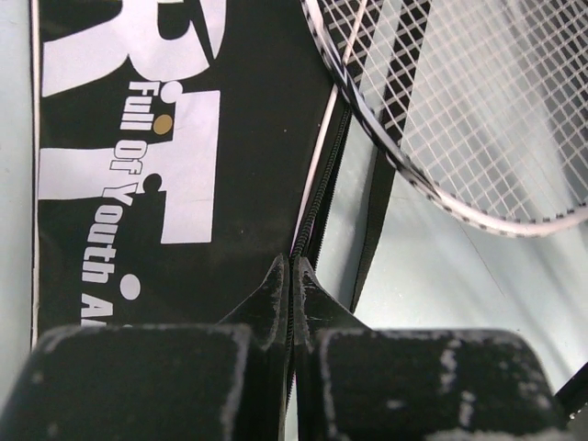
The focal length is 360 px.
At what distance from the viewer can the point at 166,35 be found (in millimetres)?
211

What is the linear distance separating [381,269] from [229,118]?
0.145m

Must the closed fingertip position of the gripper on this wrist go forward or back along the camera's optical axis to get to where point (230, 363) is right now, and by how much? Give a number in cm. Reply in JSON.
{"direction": "back", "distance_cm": 11.8}

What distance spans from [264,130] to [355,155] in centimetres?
7.3

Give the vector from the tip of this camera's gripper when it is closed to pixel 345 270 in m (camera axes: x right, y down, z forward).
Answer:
(0.036, 0.017, 0.095)

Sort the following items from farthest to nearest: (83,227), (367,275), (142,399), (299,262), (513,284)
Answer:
1. (513,284)
2. (367,275)
3. (83,227)
4. (299,262)
5. (142,399)

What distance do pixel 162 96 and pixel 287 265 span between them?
0.139 metres

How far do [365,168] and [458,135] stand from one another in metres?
0.077

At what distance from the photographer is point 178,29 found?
0.693ft

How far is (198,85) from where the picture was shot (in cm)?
20.6

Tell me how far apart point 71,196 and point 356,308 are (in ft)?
0.632

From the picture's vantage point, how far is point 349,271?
24.5 centimetres

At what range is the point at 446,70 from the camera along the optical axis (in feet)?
0.841

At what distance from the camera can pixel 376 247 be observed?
0.249 meters

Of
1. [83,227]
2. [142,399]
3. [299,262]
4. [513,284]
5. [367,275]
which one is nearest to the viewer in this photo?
[142,399]

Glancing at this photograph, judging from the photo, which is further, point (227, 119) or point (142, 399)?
point (227, 119)

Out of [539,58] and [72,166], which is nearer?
[72,166]

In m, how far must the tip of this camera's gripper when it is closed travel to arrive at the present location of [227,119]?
0.099

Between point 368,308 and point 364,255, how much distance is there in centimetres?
3.8

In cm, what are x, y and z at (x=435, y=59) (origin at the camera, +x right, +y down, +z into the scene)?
(10.0, -11.6, 25.4)

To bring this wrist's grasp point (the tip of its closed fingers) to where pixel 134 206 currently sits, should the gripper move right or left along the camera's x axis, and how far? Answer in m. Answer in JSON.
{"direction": "left", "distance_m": 0.088}

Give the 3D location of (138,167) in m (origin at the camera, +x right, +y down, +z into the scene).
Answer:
(-0.090, -0.030, 0.201)

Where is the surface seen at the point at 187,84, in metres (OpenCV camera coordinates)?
(-0.063, -0.080, 0.207)

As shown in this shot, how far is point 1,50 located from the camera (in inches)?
8.08

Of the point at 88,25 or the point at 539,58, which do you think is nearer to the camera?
the point at 88,25

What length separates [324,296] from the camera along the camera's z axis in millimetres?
99

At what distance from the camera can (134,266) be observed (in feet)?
0.629
